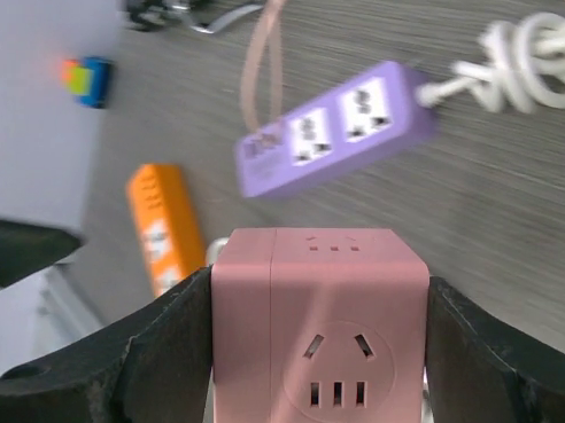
Would the lens need a longer focus distance for the pink socket cube seen at [317, 344] than for the purple power strip? Answer: no
If the two objects were actually the same size, which would look smaller in the image, the purple power strip or the pink socket cube seen at [317, 344]? Answer: the purple power strip
In a top-to-bottom list of what's in the photo, would the pink socket cube seen at [317, 344] be placed ahead of the purple power strip? Answer: no
